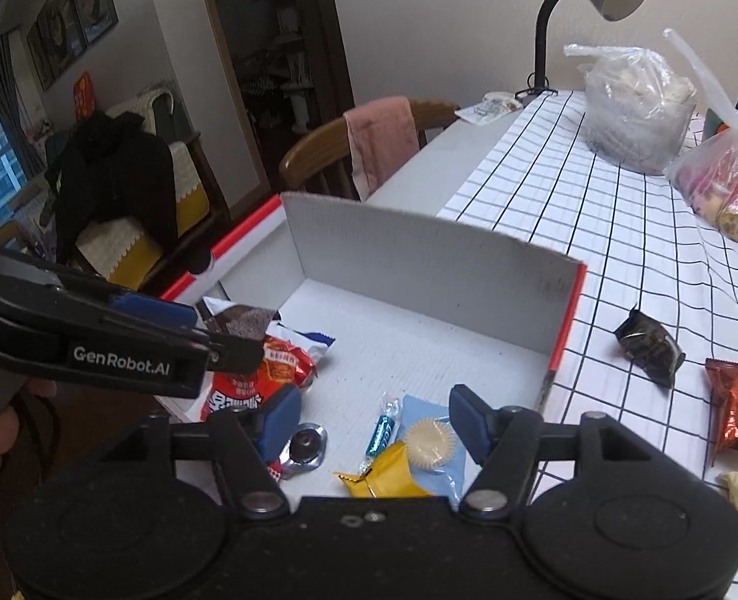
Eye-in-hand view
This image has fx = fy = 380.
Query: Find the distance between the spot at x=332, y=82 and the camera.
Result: 2.39 m.
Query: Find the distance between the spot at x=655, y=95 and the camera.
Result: 0.40 m.
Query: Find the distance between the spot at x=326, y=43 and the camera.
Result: 2.18 m.
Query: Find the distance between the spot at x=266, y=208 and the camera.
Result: 0.34 m.
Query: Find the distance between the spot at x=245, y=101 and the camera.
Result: 2.89 m.
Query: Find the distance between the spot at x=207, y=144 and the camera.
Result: 1.75 m.
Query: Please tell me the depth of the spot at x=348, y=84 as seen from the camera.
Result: 2.48 m.
